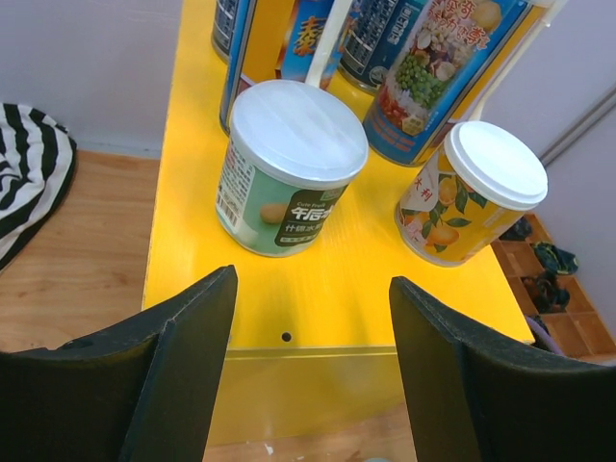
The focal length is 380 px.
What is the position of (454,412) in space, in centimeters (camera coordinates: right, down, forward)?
(3.0, 3.8, 7.9)

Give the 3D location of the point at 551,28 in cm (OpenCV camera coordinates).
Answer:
(39.9, -34.6, 62.3)

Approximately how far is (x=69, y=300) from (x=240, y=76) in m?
0.42

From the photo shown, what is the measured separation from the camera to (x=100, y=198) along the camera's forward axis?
1.925 ft

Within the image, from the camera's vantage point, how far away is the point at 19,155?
0.56 meters

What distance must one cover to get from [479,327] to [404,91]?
0.21m

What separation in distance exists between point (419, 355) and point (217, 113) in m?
0.22

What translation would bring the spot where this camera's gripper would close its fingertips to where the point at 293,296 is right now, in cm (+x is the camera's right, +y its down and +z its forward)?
(-1.0, 1.5, 5.2)

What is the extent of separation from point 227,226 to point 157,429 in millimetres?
132

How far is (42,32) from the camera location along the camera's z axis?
50.6cm

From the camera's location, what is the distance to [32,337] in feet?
1.47

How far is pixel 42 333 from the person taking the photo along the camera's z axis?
45.5 centimetres

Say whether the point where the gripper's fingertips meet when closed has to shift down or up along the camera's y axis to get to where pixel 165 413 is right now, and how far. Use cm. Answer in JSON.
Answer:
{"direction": "down", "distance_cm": 2.1}

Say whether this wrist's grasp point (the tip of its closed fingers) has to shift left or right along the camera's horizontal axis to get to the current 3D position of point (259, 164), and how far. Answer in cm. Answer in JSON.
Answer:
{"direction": "left", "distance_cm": 2.2}

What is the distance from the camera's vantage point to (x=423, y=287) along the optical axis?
239 millimetres

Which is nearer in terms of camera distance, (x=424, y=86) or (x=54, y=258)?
(x=424, y=86)

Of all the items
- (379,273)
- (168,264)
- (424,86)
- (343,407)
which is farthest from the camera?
(343,407)

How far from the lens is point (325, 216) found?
0.636 ft

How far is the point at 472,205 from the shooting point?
0.21 m

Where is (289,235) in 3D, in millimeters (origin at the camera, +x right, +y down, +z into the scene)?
(-13, 0, 194)

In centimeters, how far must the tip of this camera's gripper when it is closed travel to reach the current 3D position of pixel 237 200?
6.2

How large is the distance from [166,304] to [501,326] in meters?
0.22

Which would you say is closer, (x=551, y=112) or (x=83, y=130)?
(x=83, y=130)

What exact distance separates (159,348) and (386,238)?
192 mm

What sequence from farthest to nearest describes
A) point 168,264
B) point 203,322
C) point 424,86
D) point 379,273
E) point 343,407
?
point 343,407 > point 424,86 > point 379,273 > point 168,264 > point 203,322

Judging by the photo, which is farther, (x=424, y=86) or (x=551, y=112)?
(x=551, y=112)

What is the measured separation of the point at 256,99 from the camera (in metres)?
0.17
